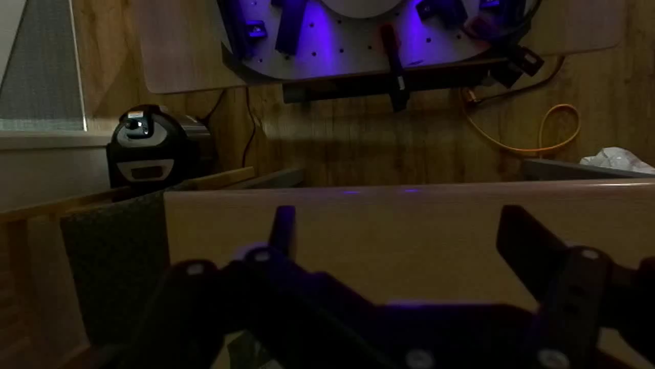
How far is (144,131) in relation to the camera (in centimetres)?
118.0

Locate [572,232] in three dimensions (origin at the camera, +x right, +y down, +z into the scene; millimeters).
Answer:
(353, 69, 547)

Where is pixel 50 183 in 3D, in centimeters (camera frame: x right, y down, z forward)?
(-86.8, -0.7, 117.2)

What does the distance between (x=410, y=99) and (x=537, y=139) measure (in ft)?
1.45

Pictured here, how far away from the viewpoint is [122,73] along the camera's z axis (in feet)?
4.77

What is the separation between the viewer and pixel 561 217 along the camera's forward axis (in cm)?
54.6

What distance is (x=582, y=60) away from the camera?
4.000 feet

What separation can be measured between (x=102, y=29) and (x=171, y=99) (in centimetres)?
38.4

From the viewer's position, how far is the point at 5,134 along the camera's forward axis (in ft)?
3.42

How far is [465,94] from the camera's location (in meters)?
1.28

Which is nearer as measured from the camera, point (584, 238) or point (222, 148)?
point (584, 238)

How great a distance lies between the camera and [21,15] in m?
1.49

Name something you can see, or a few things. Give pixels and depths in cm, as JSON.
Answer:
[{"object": "bag", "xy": [250, 350], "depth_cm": 46.3}]

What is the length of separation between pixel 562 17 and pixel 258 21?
0.41 meters

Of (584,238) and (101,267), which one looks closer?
(584,238)

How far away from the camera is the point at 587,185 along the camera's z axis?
53.8 cm

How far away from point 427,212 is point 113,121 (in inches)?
54.39

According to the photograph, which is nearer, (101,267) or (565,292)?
(565,292)
